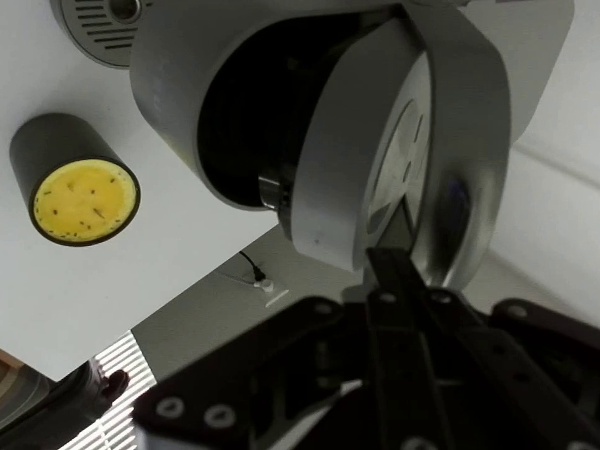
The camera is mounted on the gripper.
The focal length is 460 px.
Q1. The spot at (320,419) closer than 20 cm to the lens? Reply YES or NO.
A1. YES

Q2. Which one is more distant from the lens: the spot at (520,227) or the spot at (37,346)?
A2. spot at (520,227)

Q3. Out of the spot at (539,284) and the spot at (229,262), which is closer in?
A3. spot at (539,284)

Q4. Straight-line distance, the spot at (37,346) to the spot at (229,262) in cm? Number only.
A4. 62.6

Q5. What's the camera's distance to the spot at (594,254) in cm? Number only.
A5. 78.4

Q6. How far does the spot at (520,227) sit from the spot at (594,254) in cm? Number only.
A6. 14.7

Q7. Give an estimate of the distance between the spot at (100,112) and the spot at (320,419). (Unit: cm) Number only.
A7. 44.7

